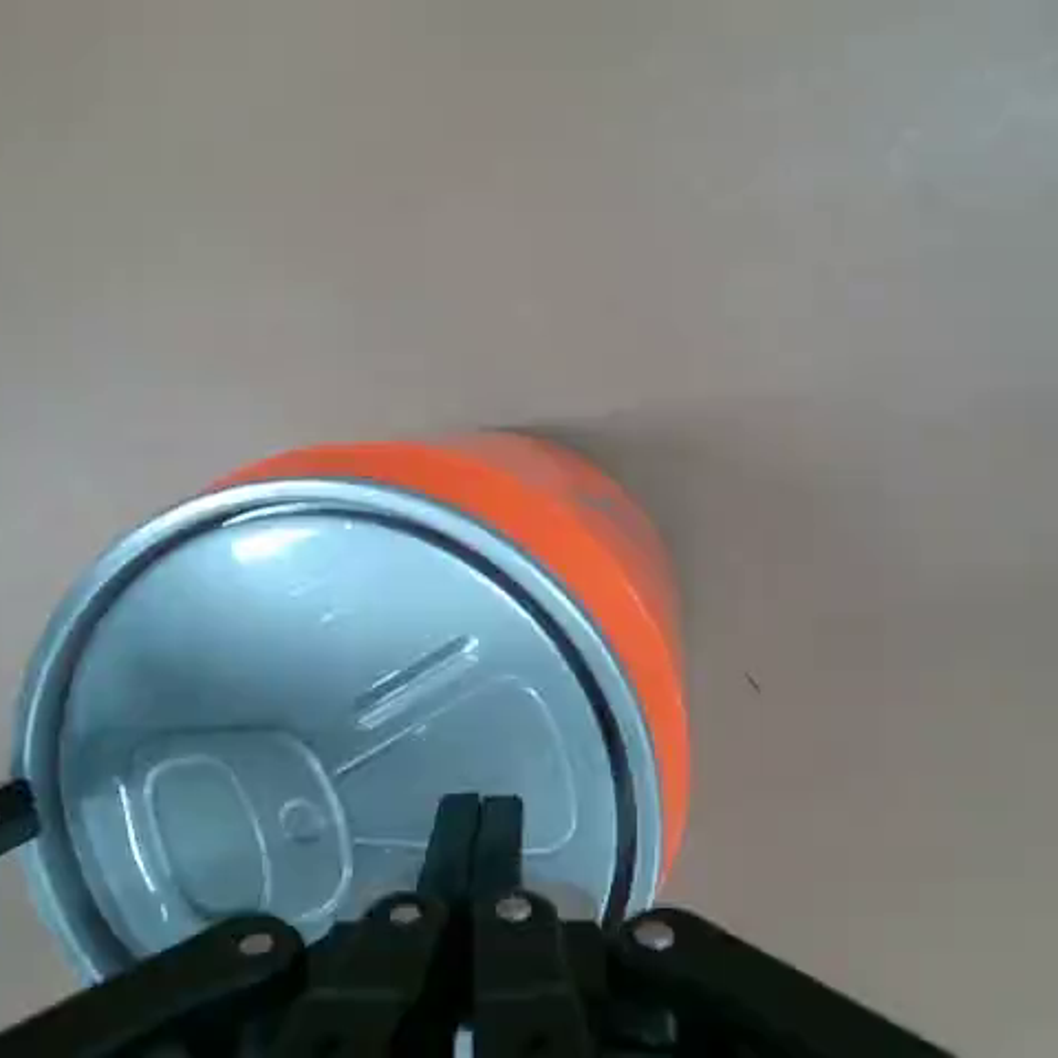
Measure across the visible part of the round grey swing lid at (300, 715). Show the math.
True size ≈ 14.8 cm
Opposite edges: (18, 748), (622, 679)
Size in the image = √((622 - 18)² + (748 - 679)²) = 608 px
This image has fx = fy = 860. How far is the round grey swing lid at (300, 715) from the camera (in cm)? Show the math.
Distance = focal length · true size / size in the image = 860 · 14.8 / 608 = 20.9 cm
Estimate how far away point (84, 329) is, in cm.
42.0
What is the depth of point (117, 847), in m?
0.210
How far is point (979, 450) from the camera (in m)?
0.370
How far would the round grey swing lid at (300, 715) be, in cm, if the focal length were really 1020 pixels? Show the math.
Distance = focal length · true size / size in the image = 1020 · 14.8 / 608 = 24.8 cm
